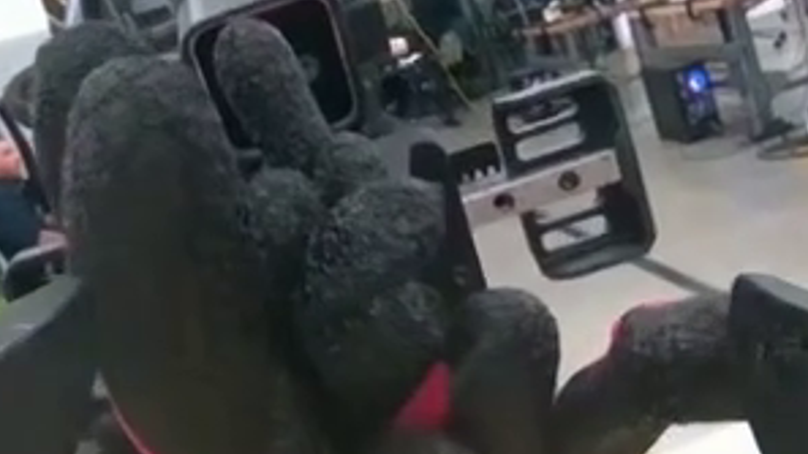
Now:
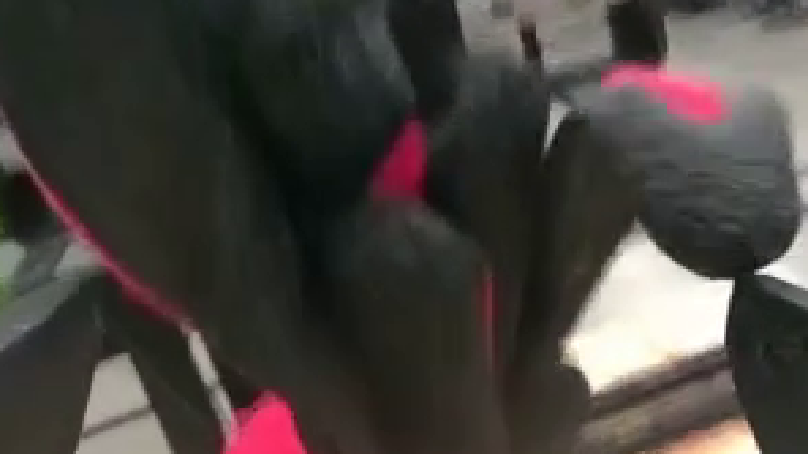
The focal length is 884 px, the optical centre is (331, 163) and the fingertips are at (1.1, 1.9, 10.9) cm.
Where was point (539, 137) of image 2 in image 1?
[552, 379]
